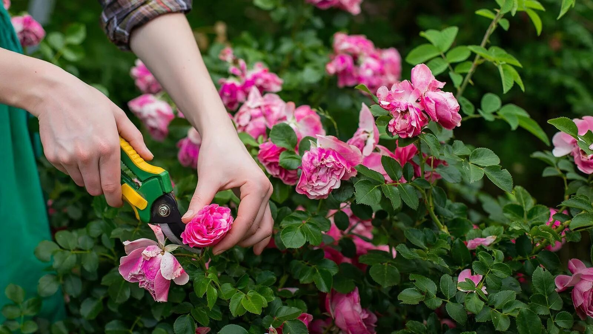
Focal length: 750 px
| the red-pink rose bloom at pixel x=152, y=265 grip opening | 6 cm |
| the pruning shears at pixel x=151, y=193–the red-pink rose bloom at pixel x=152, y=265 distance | 7 cm |
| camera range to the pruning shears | 72 cm |
